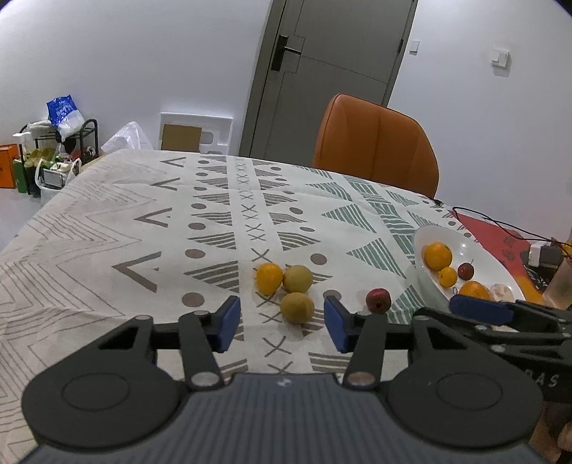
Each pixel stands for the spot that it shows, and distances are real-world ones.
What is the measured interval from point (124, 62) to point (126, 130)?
46.4 cm

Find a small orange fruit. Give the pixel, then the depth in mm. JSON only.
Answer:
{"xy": [269, 277], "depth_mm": 224}

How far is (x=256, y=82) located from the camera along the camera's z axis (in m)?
1.38

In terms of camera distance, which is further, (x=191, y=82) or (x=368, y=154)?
(x=191, y=82)

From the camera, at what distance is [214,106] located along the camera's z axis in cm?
142.9

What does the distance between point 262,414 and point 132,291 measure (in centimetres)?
18.5

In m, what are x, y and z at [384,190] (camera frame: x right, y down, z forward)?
(0.203, -0.097, 0.506)

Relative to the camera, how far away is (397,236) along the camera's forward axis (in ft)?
1.18

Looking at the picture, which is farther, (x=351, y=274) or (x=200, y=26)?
(x=200, y=26)

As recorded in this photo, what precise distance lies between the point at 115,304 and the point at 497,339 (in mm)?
251

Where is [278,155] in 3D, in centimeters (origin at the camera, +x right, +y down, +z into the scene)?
(-3.5, -54.3, 167.4)

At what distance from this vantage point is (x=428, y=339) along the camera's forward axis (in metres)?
0.07

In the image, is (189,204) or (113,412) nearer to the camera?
(113,412)

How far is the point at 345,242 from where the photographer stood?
1.031 feet

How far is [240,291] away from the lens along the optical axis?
0.23 meters

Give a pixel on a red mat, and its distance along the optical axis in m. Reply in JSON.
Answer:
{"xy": [500, 236], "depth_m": 0.545}

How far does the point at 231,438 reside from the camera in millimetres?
40

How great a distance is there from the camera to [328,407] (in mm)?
50

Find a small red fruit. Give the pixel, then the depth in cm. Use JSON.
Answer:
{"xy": [378, 301], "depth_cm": 23.0}

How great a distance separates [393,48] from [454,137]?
0.83m

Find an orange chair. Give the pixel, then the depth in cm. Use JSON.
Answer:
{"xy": [375, 143], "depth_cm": 76.3}
